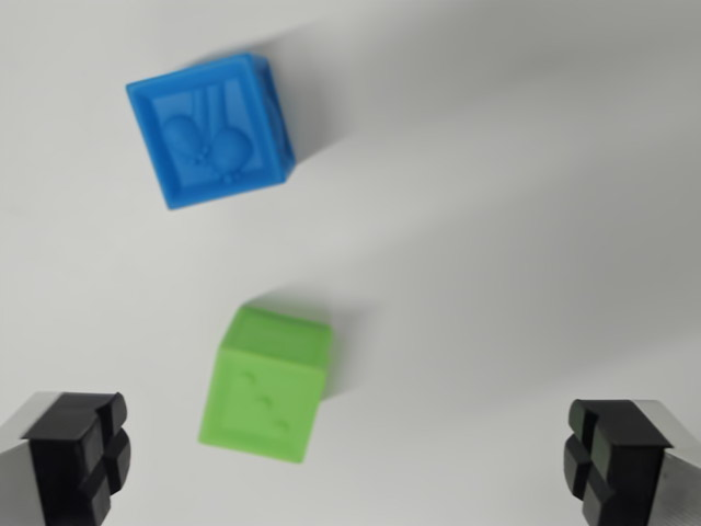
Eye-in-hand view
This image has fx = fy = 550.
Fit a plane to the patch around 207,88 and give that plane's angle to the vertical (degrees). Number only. 84
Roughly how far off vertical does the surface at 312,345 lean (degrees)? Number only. 1
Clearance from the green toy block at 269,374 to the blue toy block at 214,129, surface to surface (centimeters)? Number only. 6.6
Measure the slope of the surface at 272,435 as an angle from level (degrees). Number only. 3
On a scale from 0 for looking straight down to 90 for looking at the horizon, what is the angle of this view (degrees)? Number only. 17
